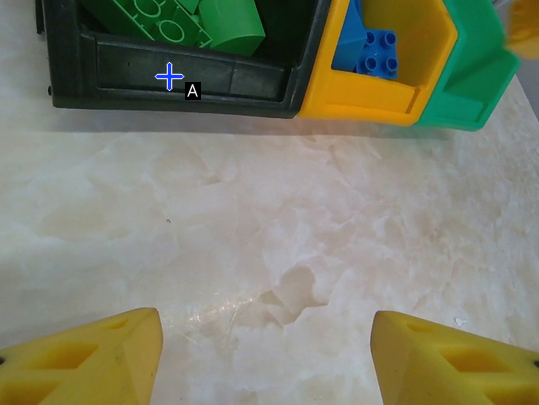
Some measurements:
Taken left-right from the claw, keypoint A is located 4.3 centimeters to the left.
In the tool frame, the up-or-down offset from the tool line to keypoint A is 5.9 centimeters up.
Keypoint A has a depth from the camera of 14.4 centimeters.
